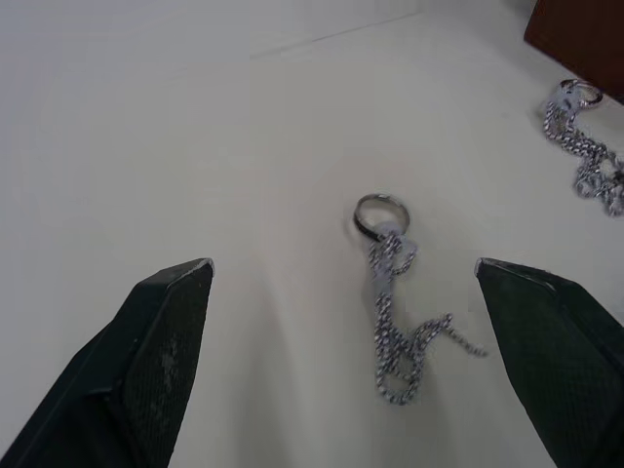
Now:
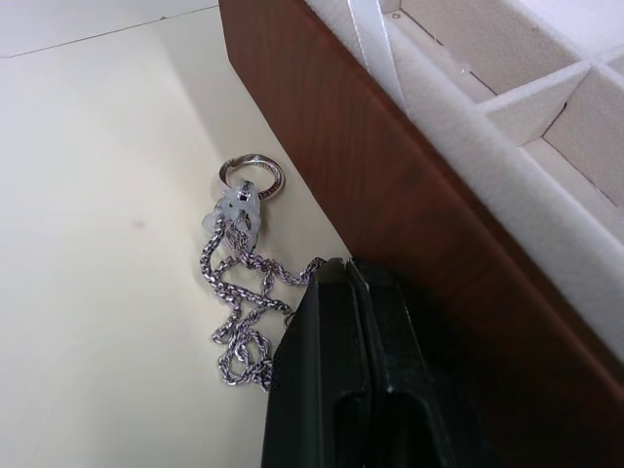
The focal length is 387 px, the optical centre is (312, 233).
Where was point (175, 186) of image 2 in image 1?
[513, 99]
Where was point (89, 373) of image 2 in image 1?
[498, 187]
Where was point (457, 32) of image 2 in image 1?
out of view
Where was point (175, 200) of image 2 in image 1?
[517, 106]
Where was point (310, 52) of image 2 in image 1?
out of view
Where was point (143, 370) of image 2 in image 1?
[531, 188]
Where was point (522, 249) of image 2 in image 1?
out of view
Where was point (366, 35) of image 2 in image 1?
out of view
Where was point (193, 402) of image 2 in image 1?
[568, 204]
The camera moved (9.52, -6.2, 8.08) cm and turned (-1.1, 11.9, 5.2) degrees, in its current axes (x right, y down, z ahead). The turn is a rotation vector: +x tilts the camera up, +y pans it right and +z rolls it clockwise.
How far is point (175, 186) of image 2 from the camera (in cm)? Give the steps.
Same point in image 1: (513, 99)
Lens distortion: small
With the camera's turn undone = (513, 99) rotated by (1.1, -11.9, -5.2) degrees = (409, 88)
Disparity in x = 409 - 175 = 234 px
Pixels from centre = 409 - 312 = 97 px
Depth = (focal length × move right - pixels from centre × move ahead) / disparity = (387 × 9.52 - 97 × 8.08) / 234 = (3684.24 - 783.76) / 234 = 2900.48 / 234 = 12.4 cm
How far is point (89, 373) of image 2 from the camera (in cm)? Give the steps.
Same point in image 1: (498, 187)
Lens distortion: small
With the camera's turn undone = (498, 187) rotated by (1.1, -11.9, -5.2) degrees = (403, 171)
Disparity in x = 403 - 89 = 314 px
Pixels from centre = 403 - 312 = 91 px
Depth = (focal length × move right - pixels from centre × move ahead) / disparity = (387 × 9.52 - 91 × 8.08) / 314 = (3684.24 - 735.28) / 314 = 2948.96 / 314 = 9.4 cm
